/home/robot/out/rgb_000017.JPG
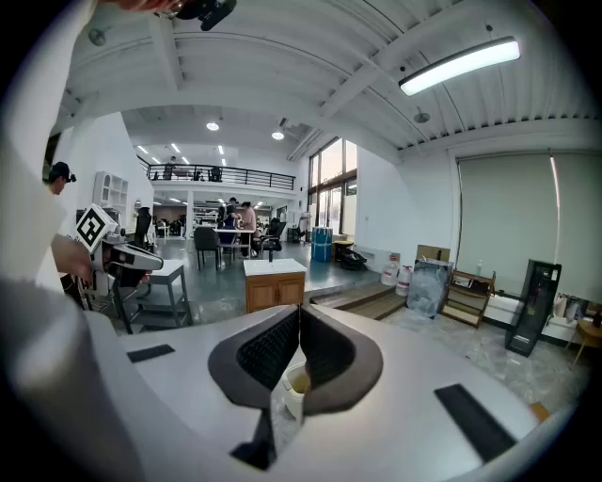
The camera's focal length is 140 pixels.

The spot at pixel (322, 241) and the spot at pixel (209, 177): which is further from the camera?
spot at pixel (209, 177)

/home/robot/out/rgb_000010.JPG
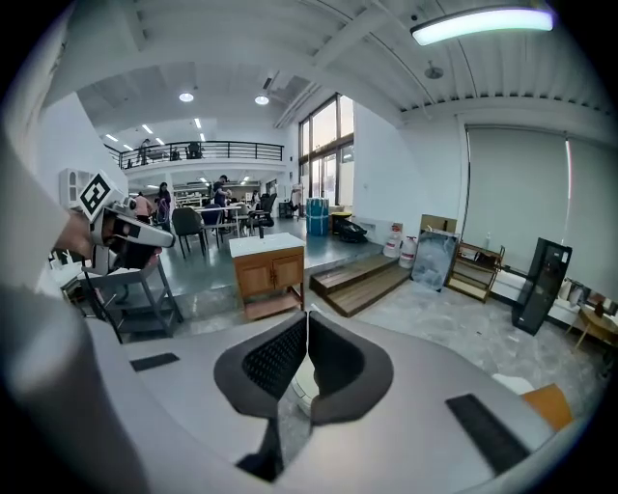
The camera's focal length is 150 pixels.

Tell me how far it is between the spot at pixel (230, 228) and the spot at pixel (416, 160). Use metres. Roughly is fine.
4.6

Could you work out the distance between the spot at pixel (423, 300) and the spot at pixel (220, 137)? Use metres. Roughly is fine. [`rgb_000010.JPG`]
8.4

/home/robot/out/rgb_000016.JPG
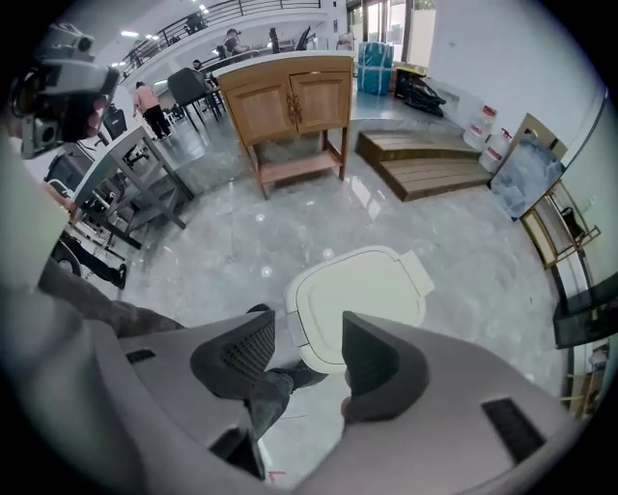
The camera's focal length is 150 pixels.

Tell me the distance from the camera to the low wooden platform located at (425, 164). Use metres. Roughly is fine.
0.9

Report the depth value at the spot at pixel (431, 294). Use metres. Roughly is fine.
0.6

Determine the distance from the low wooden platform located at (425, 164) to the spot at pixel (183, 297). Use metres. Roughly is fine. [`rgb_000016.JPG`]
2.0

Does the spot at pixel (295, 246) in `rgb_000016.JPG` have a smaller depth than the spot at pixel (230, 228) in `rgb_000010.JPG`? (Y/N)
Y

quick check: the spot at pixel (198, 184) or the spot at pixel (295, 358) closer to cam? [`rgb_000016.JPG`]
spot at pixel (295, 358)

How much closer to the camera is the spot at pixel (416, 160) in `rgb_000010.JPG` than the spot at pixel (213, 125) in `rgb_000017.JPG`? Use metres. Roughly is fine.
2.6

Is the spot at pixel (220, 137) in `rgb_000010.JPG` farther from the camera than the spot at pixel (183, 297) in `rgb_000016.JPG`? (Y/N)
Y

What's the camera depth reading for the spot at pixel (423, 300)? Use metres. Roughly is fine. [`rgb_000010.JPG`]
1.5

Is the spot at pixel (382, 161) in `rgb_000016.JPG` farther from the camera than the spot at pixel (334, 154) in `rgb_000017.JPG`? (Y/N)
N

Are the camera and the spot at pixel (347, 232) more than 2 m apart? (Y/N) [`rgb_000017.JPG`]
Y

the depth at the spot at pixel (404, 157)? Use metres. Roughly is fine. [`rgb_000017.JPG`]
2.3

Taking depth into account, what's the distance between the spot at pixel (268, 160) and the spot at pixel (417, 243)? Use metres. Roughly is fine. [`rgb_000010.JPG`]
6.9

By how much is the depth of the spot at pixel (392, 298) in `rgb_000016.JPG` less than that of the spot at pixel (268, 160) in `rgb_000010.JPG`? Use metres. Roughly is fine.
6.1

